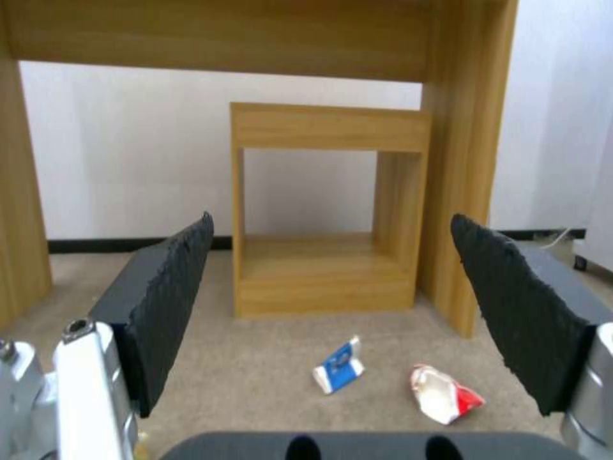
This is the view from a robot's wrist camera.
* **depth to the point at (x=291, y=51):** 1.0m
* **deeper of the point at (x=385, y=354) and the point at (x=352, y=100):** the point at (x=352, y=100)
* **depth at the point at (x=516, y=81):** 1.4m
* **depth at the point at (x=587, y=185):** 1.6m
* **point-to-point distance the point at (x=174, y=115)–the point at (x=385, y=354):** 1.0m
